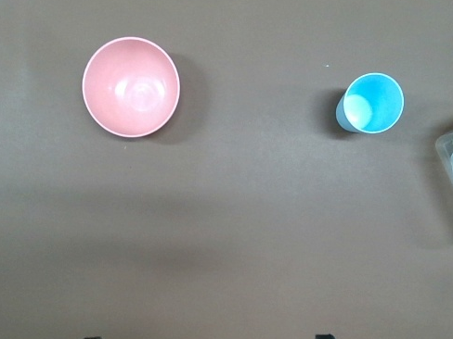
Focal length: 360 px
Prompt: How wide should I open the fingers to get around the pink bowl at column 132, row 82?
A) 0.89 meters
B) 0.13 meters
C) 0.47 meters
D) 0.25 meters
Response: B)

Prompt: How long would a straight line from the pink bowl at column 132, row 82 to the blue cup at column 371, row 104 be?
A) 0.35 meters
B) 0.09 meters
C) 0.14 meters
D) 0.22 meters
Response: A)

Prompt: How far from the camera would you say the blue cup at column 371, row 104 is?
A) 0.52 meters
B) 0.34 meters
C) 0.81 meters
D) 0.22 meters
Response: A)

